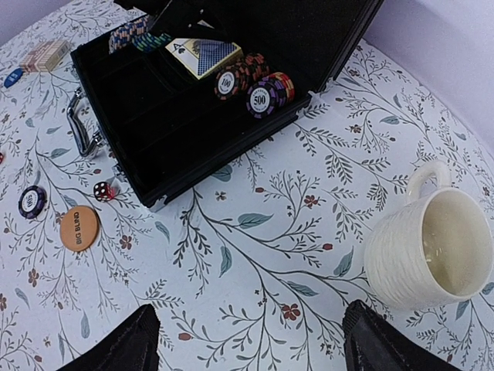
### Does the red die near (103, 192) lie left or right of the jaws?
Left for the red die near (103, 192).

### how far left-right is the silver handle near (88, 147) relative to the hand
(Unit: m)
From here, 0.175m to the left.

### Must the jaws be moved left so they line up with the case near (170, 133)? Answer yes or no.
yes

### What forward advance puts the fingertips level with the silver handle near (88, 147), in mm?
182mm or so.

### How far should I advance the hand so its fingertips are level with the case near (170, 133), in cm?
The case near (170, 133): 18.5cm.

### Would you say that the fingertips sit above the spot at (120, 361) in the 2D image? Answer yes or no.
Yes.

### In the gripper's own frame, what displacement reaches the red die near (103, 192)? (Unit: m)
Go 0.144m to the left, 0.020m down and 0.146m forward.

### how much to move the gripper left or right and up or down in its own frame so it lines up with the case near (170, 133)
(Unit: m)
The alignment correction needed for the case near (170, 133) in gripper coordinates is 0.077m to the left and 0.026m up.

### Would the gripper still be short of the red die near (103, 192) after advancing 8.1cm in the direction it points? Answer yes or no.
yes

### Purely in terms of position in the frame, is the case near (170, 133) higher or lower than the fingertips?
In the frame, the case near (170, 133) appears higher than the fingertips.

